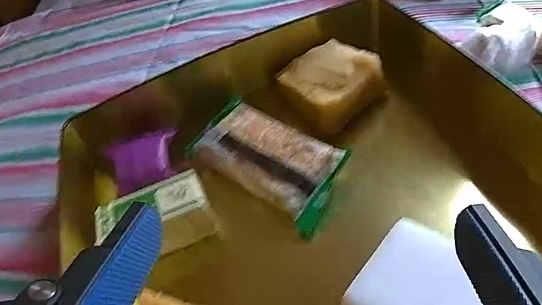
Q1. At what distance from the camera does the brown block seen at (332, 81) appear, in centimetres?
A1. 27.9 centimetres

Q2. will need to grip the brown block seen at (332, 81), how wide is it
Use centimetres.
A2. 7.2 centimetres

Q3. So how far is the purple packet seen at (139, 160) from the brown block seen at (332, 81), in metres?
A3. 0.144 metres

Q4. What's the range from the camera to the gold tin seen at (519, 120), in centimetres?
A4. 22.5 centimetres

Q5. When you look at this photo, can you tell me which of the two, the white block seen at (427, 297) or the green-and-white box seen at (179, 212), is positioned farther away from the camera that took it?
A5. The green-and-white box

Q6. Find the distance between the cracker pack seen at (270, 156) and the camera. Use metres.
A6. 0.255 metres

